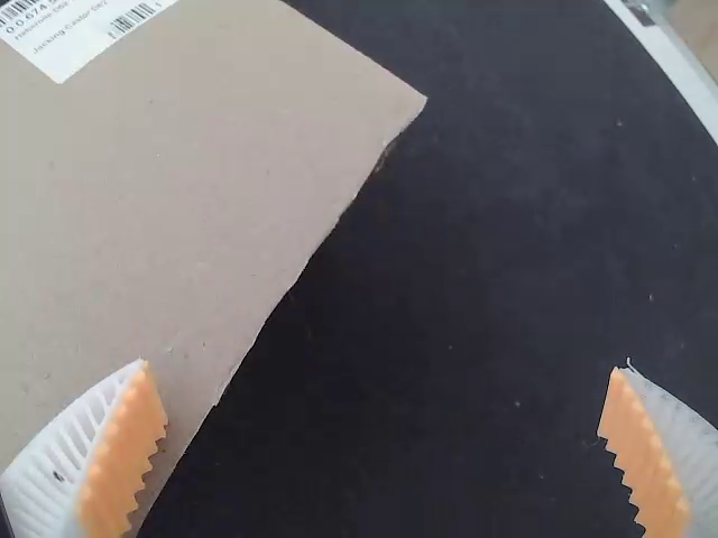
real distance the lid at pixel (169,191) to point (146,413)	6 cm
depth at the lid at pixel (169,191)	15 cm
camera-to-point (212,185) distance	16 cm
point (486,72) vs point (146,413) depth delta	24 cm
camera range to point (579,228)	33 cm
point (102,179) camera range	15 cm
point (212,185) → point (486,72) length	24 cm
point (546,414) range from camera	26 cm
